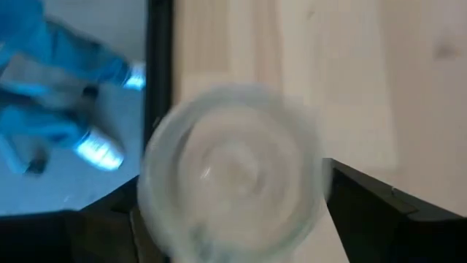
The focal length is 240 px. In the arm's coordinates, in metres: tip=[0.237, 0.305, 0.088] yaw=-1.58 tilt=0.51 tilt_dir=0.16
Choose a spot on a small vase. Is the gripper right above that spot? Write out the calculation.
Small vase: pixel (230, 175)
Where the gripper would land: (255, 168)
Gap right in the image ~ -0.022 m
Gap up in the image ~ -0.006 m
Image right, in the arm's axes = (cos(yaw), sin(yaw)) = (cos(-1.58), sin(-1.58)) = (-0.009, -1.000)
Image up, in the arm's axes = (-sin(yaw), cos(yaw)) = (1.000, -0.009)
Move = gap right * image right + gap up * image up = -0.022 * (-0.009, -1.000) + (-0.006) * (1.000, -0.009) = (-0.006, 0.022) m
Target = tip + move = (0.237, 0.305) + (-0.006, 0.022) = (0.231, 0.327) m
Length of the move = sqrt((-0.006)**2 + 0.022**2) = 0.023 m
Lined up (within 0.02 m)? 0.023 >= 0.02, so no
